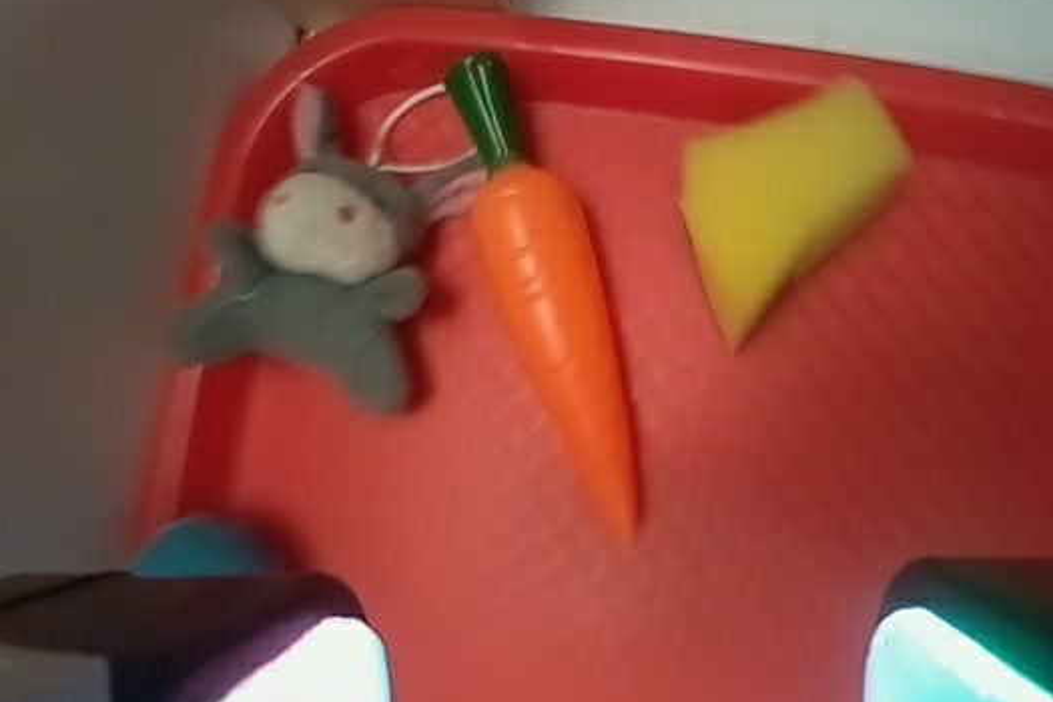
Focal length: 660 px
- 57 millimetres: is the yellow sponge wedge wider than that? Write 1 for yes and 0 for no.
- 0
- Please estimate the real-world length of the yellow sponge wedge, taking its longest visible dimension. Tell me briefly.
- That's around 57 millimetres.
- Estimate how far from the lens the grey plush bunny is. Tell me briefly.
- Estimated at 163 millimetres.
